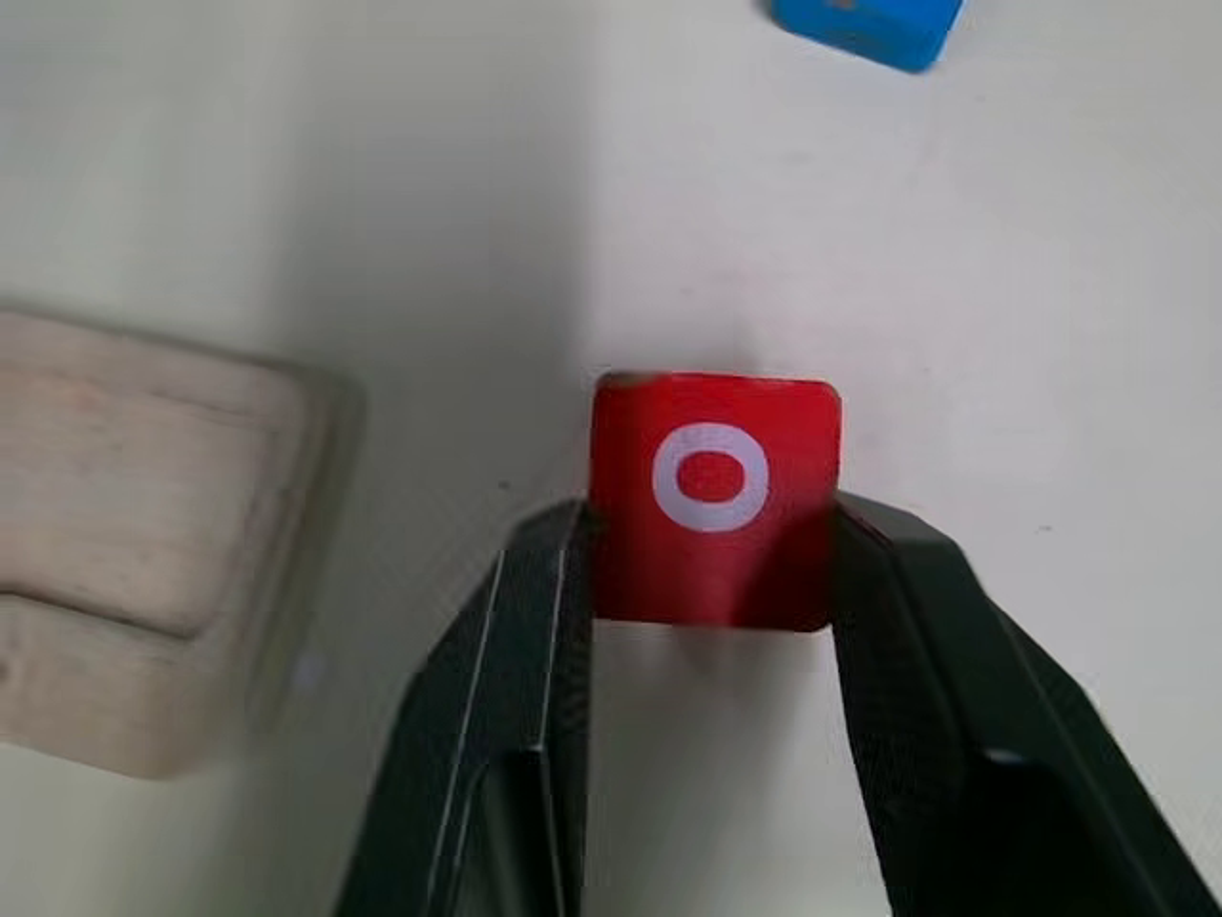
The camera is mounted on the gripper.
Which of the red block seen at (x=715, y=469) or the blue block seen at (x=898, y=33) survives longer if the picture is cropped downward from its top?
The red block
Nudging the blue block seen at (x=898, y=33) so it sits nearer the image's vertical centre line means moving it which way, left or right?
Left
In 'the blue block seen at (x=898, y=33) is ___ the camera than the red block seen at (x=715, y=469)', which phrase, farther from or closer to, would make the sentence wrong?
Closer to
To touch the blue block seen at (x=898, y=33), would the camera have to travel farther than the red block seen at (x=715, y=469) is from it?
Yes
